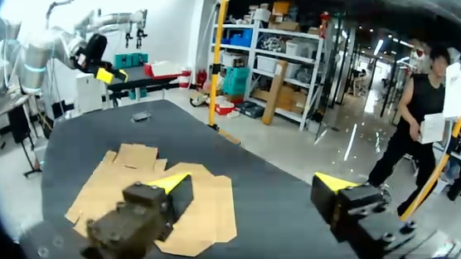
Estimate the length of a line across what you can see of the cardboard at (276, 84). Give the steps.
Real span ≈ 97.7 cm
Opposite edges: (266, 124), (283, 60)
Span in the image = √((283 − 266)² + (124 − 60)²) = 66 px
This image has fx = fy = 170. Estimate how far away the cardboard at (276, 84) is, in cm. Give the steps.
Depth = focal length × real span ÷ span in the image = 170 × 97.7 ÷ 66 = 251.7 cm
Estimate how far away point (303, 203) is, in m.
0.378
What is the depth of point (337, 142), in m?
2.369
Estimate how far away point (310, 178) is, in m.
1.599
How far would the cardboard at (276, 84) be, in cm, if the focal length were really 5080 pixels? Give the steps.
Depth = focal length × real span ÷ span in the image = 5080 × 97.7 ÷ 66 = 7519.9 cm
